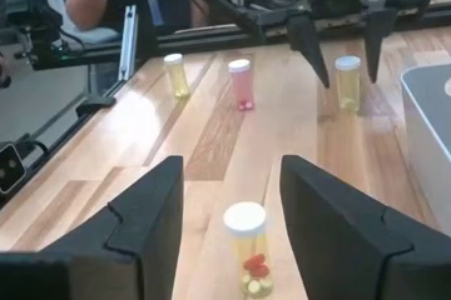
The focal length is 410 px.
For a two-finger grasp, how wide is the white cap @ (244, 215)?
2.6 cm
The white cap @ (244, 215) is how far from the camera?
25.7 cm
